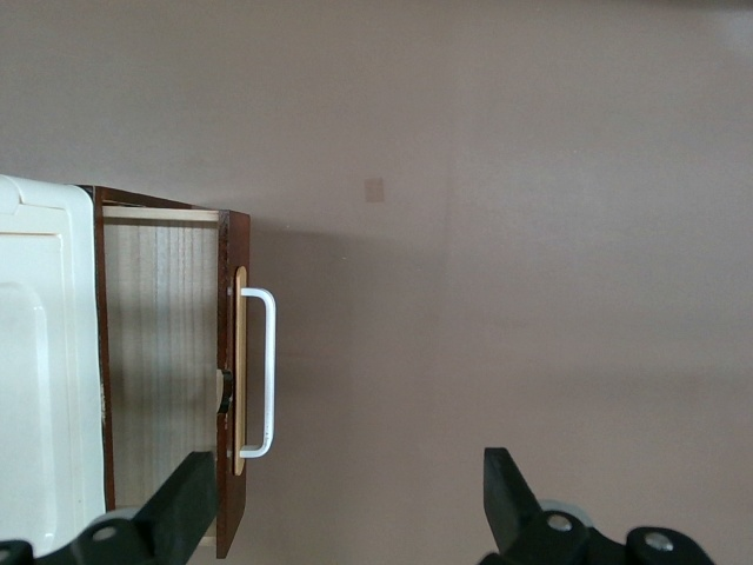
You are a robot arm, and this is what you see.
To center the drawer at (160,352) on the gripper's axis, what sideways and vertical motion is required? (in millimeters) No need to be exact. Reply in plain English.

You'd move 206 mm to the left and 59 mm down.

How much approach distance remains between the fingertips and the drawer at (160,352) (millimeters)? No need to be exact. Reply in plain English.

287 mm.

